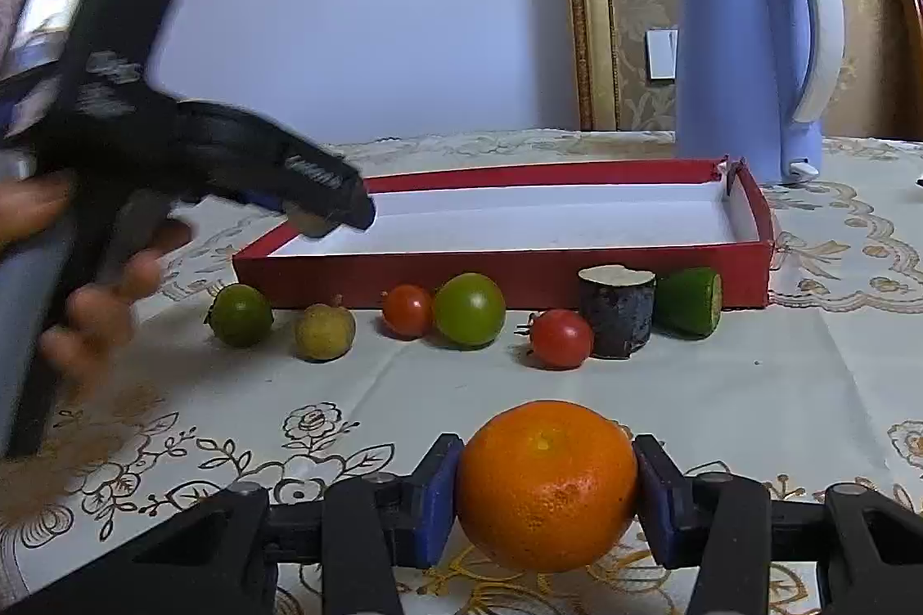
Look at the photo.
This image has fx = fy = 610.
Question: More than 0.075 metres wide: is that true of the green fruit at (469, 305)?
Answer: No

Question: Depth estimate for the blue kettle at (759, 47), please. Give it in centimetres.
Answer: Approx. 48.5 centimetres

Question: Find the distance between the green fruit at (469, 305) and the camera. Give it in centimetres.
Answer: Approx. 28.3 centimetres

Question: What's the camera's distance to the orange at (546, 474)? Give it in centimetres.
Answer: Approx. 11.3 centimetres

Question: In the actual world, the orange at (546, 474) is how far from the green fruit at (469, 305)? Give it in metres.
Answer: Approx. 0.176 metres

